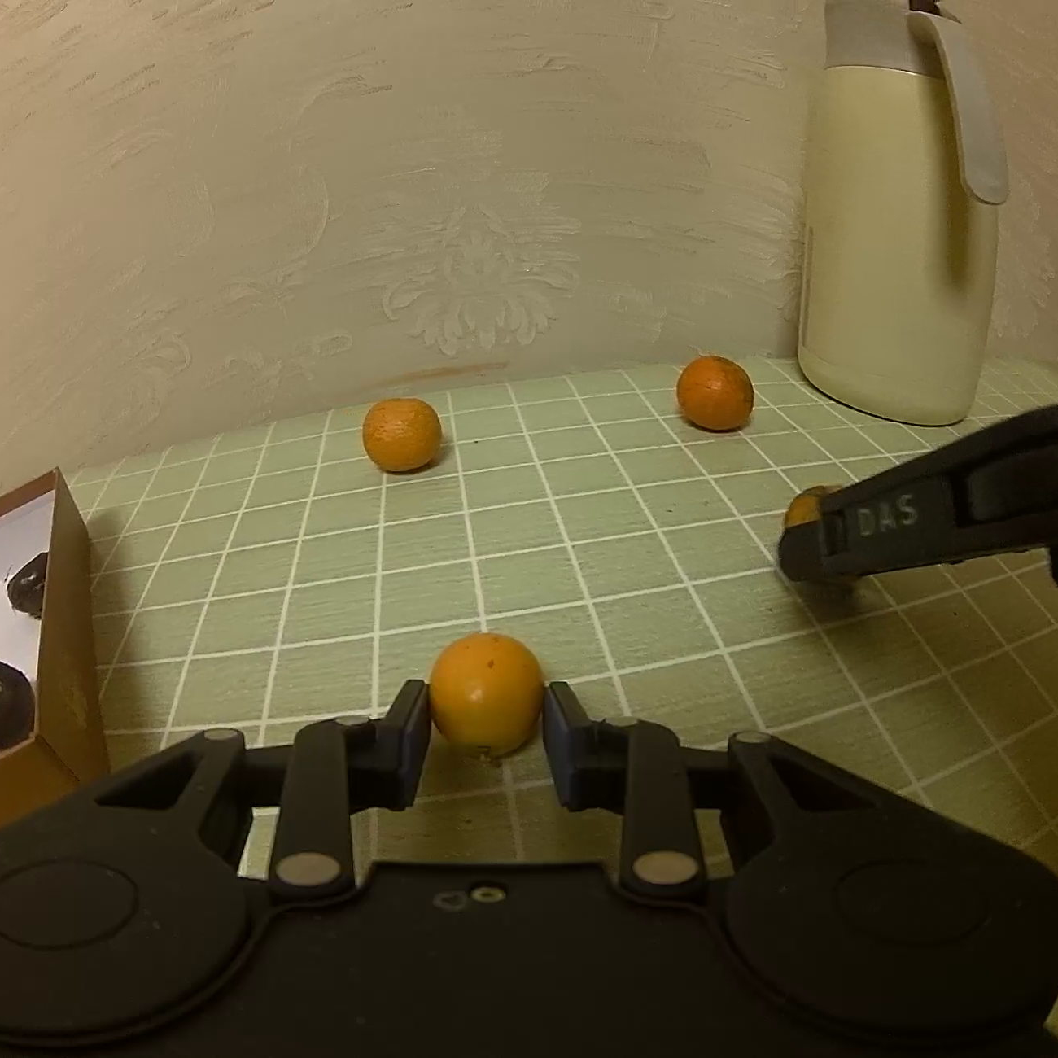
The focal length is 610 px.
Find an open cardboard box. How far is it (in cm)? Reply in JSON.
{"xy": [67, 619], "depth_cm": 19.0}
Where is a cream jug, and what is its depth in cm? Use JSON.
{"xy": [903, 245], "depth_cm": 24.1}
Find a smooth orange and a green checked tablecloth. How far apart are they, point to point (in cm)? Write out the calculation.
Smooth orange: at (486, 701), depth ≈ 14.3 cm
Green checked tablecloth: at (667, 570), depth ≈ 22.2 cm
Offset in the image plane ≈ 7.4 cm
Depth offset = 22.2 - 14.3 = 7.9 cm
Straight-line distance = √(offset in the image plane² + depth offset²) = √(7.4² + 7.9²) = 10.8 cm
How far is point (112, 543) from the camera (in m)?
0.28
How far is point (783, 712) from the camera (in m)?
0.16
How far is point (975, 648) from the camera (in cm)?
16.6
